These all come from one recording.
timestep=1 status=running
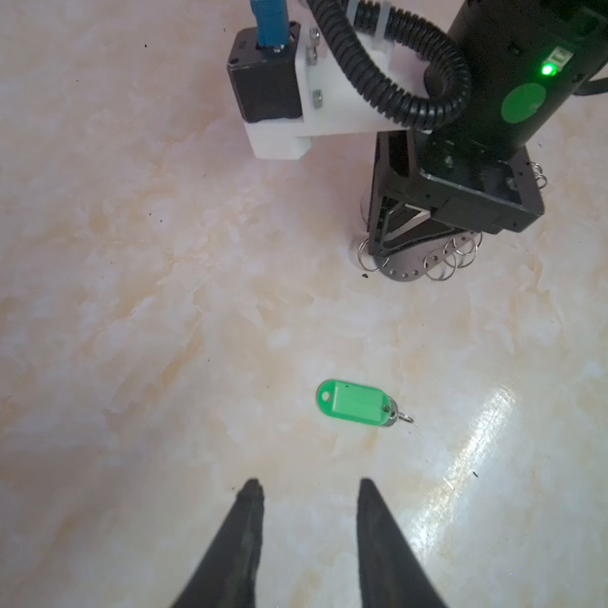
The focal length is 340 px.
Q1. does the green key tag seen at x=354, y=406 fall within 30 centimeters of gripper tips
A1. Yep.

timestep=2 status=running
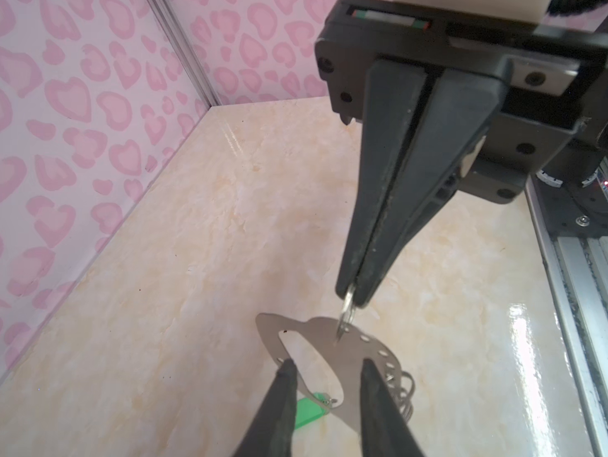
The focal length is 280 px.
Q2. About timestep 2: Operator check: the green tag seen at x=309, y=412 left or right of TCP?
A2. Left.

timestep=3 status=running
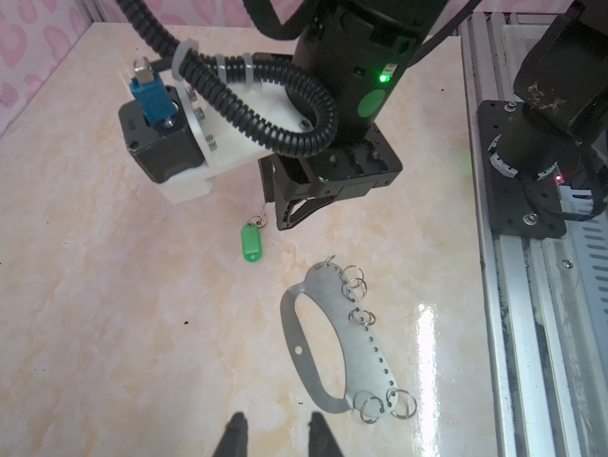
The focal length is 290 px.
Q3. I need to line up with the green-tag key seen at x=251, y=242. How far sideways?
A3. Left 2.3 centimeters.

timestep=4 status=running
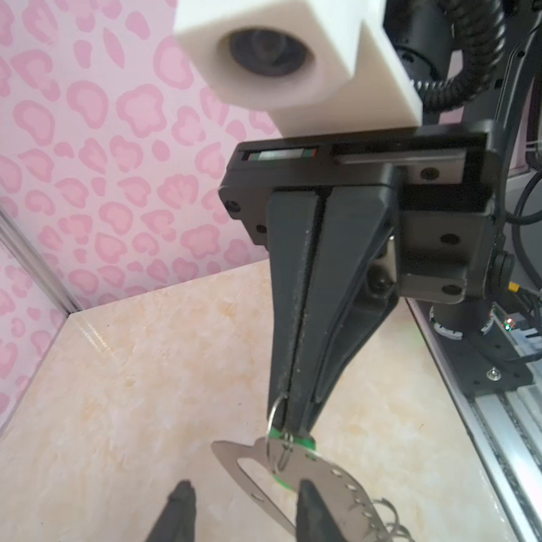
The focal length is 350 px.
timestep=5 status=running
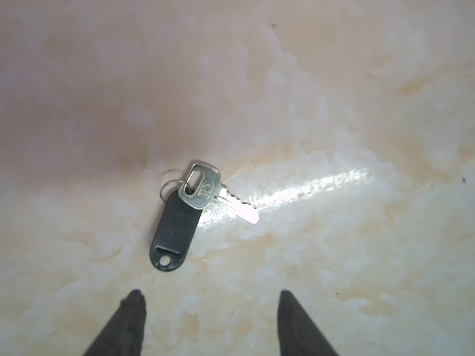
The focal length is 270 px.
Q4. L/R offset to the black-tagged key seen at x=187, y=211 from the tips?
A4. Left 1.0 centimeters.

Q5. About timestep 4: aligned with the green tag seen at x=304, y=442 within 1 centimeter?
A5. Nope.

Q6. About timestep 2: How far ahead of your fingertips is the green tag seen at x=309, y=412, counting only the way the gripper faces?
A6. 11.3 centimeters.

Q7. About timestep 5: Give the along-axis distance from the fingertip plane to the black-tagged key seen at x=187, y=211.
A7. 6.6 centimeters.

